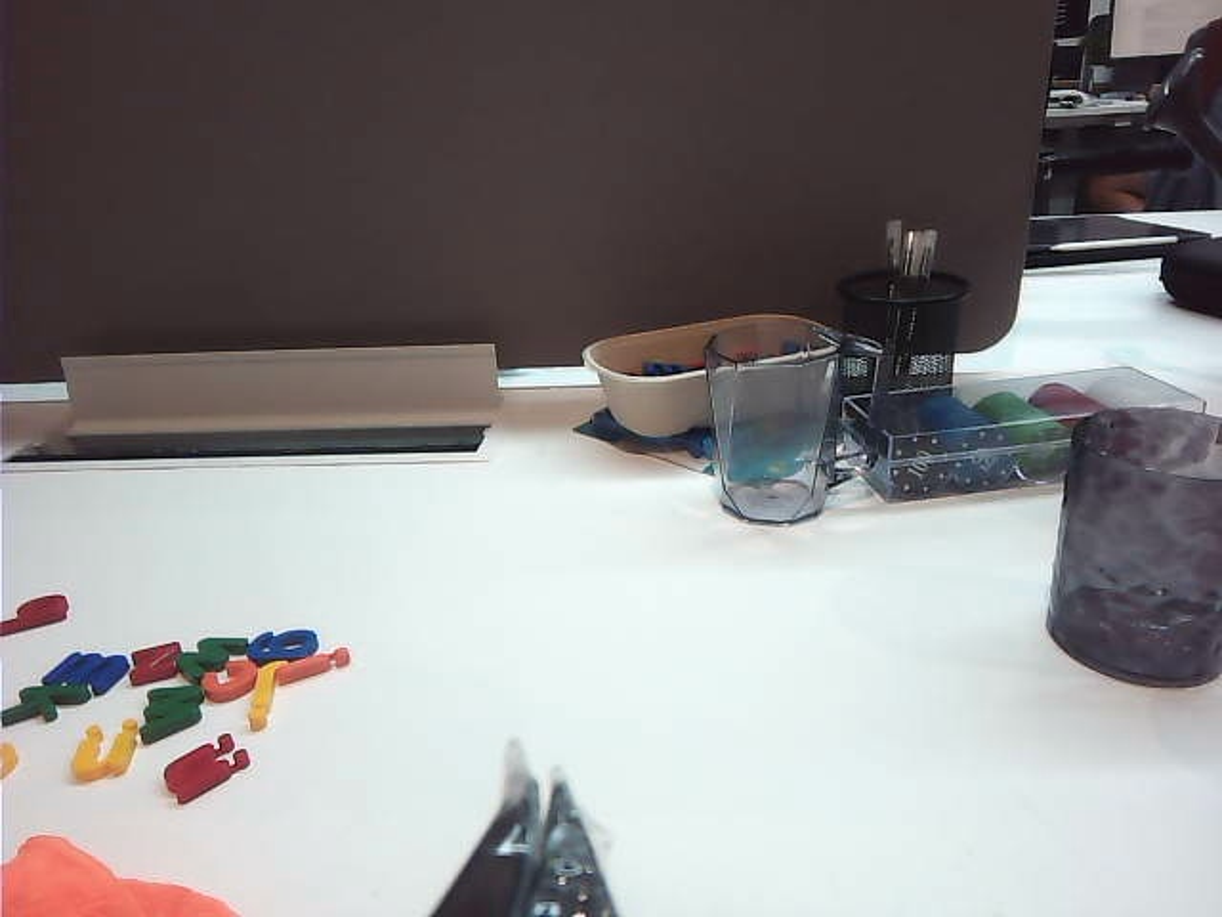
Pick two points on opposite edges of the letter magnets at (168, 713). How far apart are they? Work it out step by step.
Real size: about 2.2 cm
Edges: (144, 717), (198, 710)
Size in the image = sqrt((198 - 144)^2 + (717 - 710)^2) = 54 px
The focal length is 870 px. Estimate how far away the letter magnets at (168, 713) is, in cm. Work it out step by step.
Depth = focal length * real size / size in the image = 870 * 2.2 / 54 = 35.4 cm
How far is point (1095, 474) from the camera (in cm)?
36.0
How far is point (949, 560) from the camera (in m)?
0.465
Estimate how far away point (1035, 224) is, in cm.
121.4
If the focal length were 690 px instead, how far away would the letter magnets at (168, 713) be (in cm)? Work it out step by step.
Depth = focal length * real size / size in the image = 690 * 2.2 / 54 = 28.1 cm
